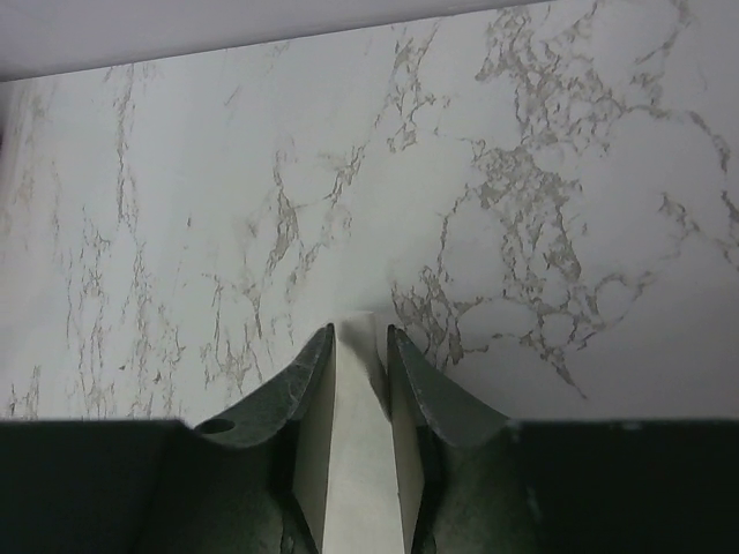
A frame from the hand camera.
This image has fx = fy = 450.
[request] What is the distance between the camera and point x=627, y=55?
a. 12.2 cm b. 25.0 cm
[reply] a
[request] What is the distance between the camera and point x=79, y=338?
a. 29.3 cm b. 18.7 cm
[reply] a
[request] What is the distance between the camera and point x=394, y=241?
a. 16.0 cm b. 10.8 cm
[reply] a
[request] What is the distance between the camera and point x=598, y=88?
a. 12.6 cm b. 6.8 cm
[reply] a
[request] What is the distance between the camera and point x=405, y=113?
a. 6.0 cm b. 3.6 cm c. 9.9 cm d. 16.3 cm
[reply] d
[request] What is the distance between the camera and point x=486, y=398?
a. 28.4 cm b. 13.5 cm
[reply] b
